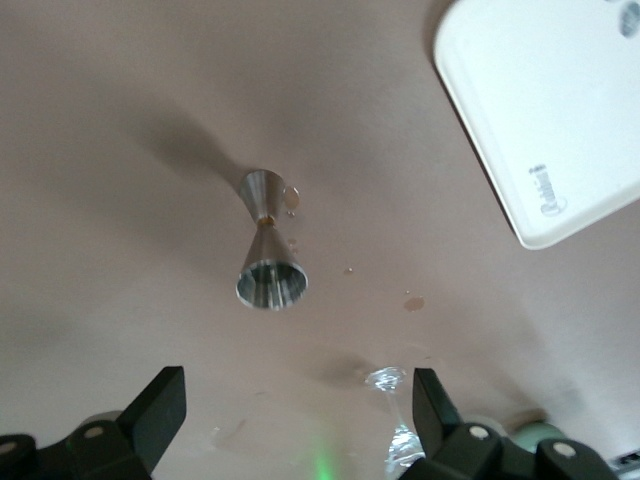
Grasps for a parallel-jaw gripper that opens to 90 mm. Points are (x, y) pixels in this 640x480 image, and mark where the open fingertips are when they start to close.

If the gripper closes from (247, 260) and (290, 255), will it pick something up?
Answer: No

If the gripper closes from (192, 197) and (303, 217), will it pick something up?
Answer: No

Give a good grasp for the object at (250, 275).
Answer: [[220, 263], [316, 251]]

